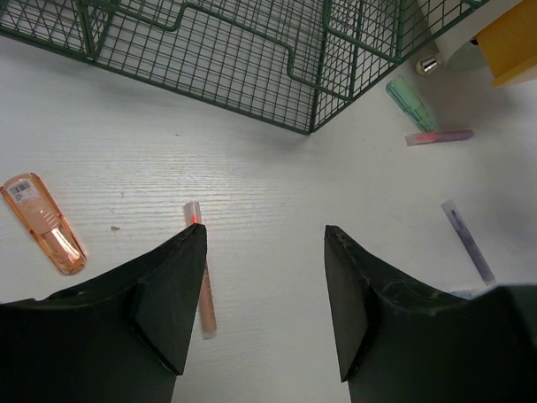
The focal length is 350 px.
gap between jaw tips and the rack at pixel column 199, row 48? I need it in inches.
11 inches
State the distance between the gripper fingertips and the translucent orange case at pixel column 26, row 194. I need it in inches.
9 inches
